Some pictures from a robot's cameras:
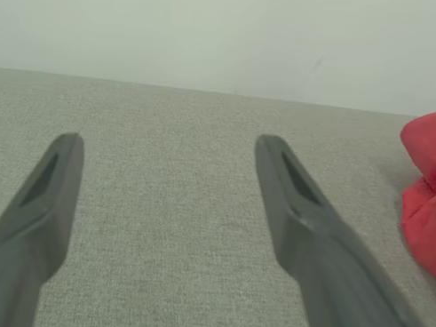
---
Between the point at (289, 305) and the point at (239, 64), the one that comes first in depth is the point at (289, 305).
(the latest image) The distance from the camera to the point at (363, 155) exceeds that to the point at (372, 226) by 9 cm.
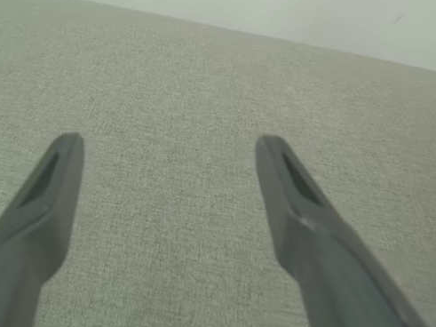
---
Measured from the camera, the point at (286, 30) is 65 cm away.
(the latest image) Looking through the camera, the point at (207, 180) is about 26 cm away.
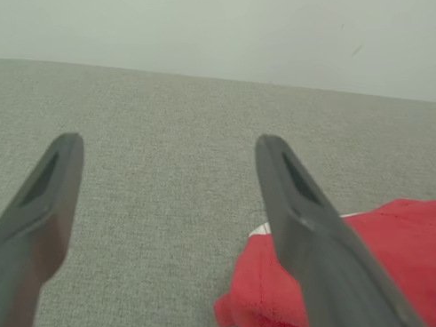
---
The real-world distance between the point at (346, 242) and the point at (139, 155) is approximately 26 cm.
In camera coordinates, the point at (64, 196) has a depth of 9 cm.
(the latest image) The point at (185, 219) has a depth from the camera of 28 cm.
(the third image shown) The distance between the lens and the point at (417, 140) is 42 cm.
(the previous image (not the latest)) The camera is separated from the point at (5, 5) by 41 cm.
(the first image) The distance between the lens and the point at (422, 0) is 68 cm.
